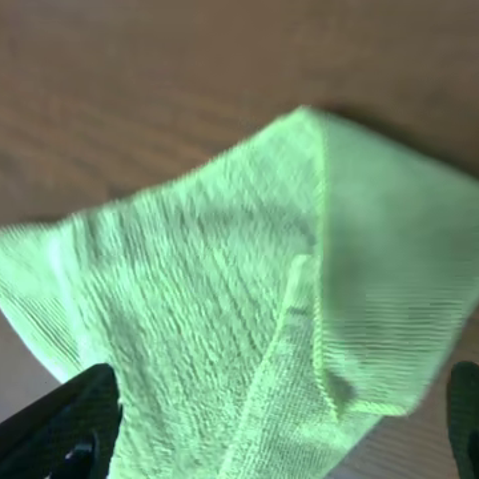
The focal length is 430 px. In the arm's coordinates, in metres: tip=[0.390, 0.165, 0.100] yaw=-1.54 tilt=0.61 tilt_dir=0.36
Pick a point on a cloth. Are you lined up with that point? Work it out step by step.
Cloth: at (253, 278)
Spot straight below the gripper: (326, 349)
Offset right in the image: about -0.037 m
Offset up in the image: about 0.031 m
Image right, in the arm's axes = (cos(yaw), sin(yaw)) = (cos(-1.54), sin(-1.54)) = (0.031, -1.000)
Image up, in the arm's axes = (-sin(yaw), cos(yaw)) = (1.000, 0.031)
Move = offset right * image right + offset up * image up = -0.037 * (0.031, -1.000) + 0.031 * (1.000, 0.031) = (0.030, 0.038) m
Target = tip + move = (0.390, 0.165) + (0.030, 0.038) = (0.420, 0.203) m
Distance to move = sqrt(0.030^2 + 0.038^2) = 0.048 m
Lined up (within 0.02 m)? 0.048 >= 0.02, so no
